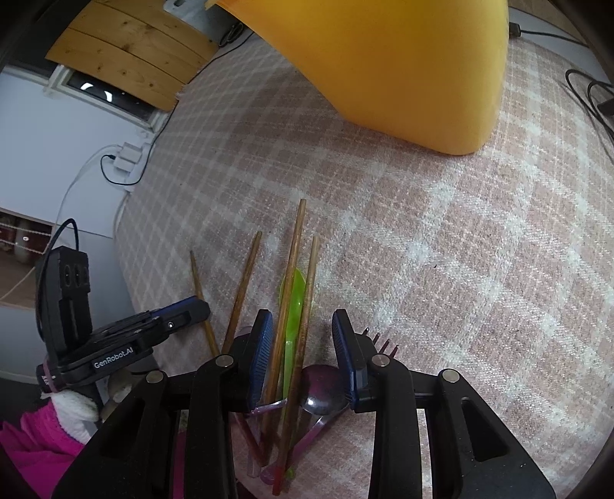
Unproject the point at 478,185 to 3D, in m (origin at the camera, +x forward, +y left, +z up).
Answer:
(0.104, -0.101, 0.040)

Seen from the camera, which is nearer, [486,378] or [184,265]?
[486,378]

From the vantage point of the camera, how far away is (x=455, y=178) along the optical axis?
11.3cm

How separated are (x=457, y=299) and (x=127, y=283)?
48.5 cm

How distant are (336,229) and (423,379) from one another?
0.342 ft

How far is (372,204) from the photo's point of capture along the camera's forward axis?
140 mm

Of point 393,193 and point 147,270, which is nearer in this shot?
point 393,193

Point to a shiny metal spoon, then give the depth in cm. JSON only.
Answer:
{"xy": [322, 391], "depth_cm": 11.3}

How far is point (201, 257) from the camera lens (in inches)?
8.82

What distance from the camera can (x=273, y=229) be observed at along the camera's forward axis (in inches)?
7.04

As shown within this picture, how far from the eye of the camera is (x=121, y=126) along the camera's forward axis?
1.266 ft

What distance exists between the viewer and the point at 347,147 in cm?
15.6

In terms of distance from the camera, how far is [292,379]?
0.455ft

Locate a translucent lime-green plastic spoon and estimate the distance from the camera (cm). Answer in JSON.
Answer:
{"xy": [295, 303], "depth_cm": 14.9}

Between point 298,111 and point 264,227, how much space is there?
4.50 inches

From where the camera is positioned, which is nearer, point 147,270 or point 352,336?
point 352,336

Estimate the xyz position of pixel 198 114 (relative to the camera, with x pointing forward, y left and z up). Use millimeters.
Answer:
(322, 178, 239)

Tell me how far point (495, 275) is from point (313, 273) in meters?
0.11

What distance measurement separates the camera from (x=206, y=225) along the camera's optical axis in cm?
23.1
